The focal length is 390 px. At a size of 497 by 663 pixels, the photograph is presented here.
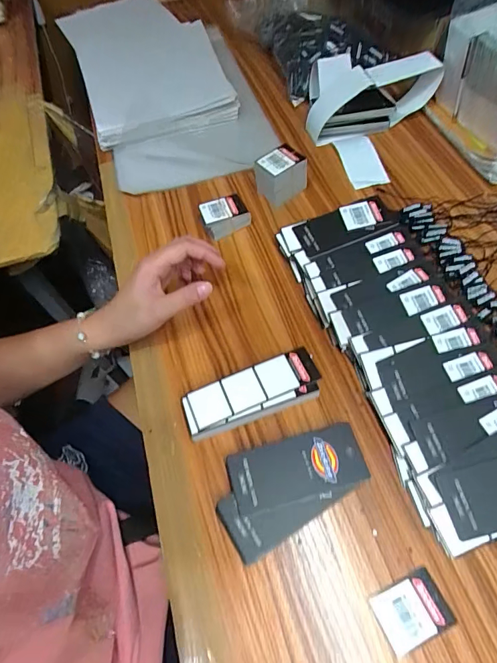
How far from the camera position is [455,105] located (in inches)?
21.87

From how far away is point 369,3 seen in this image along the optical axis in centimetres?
70.6

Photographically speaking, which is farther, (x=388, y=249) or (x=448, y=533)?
(x=388, y=249)

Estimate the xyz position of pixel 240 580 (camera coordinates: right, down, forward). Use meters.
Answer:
(-0.006, 0.191, 0.301)

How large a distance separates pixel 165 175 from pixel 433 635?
60.3cm

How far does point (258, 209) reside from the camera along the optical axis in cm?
48.6

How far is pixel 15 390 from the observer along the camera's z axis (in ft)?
1.258

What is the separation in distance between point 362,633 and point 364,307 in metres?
0.265

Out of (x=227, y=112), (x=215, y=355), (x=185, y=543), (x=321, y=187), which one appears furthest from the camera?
(x=227, y=112)

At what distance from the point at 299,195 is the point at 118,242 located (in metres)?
0.234

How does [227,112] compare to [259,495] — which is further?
[227,112]

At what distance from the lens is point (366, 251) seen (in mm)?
425

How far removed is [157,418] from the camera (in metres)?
0.368

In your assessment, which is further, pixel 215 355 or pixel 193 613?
pixel 215 355

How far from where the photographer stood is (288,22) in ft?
2.177

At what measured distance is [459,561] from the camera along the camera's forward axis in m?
0.296

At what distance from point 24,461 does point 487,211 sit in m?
0.540

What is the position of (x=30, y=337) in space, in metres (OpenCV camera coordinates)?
(-0.207, 0.006, 0.374)

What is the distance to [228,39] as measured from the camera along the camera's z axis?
0.813 meters

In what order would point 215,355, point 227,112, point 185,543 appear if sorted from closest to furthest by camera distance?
point 185,543 < point 215,355 < point 227,112

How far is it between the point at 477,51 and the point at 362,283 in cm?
34.7

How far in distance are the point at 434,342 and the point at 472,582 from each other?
19.2 centimetres

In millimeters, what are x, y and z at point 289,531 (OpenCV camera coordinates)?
(31, 152, 300)
